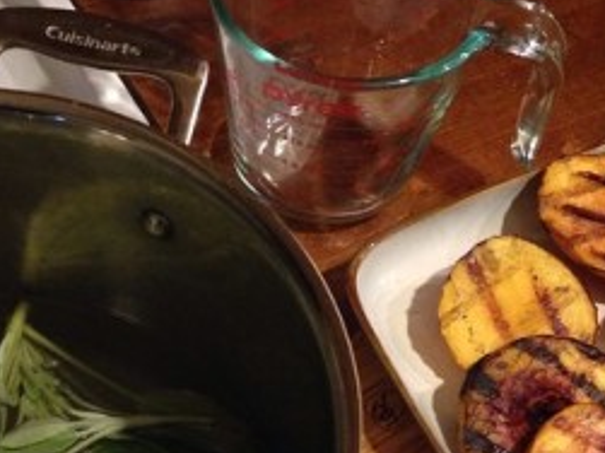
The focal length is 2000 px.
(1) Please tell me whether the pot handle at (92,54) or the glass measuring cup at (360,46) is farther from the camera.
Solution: The glass measuring cup.
